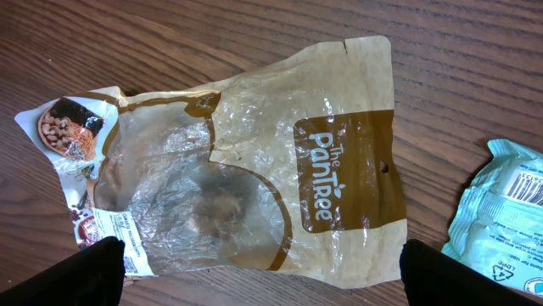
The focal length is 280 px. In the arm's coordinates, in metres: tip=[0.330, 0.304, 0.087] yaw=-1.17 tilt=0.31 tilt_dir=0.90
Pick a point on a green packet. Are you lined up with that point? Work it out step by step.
Green packet: pixel (495, 245)
Spot straight below the gripper: (288, 192)
Error right in the picture ≈ 0.114 m
Error up in the picture ≈ -0.023 m
Picture right, in the arm's axes = (cos(yaw), sin(yaw)) = (cos(-1.17), sin(-1.17)) = (0.390, -0.921)
Picture up, in the arm's axes = (-sin(yaw), cos(yaw)) = (0.921, 0.390)
Move = error right · picture right + error up · picture up = 0.114 · (0.390, -0.921) + (-0.023) · (0.921, 0.390) = (0.023, -0.114) m
Goal = tip + move = (0.330, 0.304) + (0.023, -0.114) = (0.353, 0.190) m
Distance to move = √(0.023² + (-0.114)²) = 0.116 m
Lined up (within 0.02 m)? 0.116 ≥ 0.02, so no
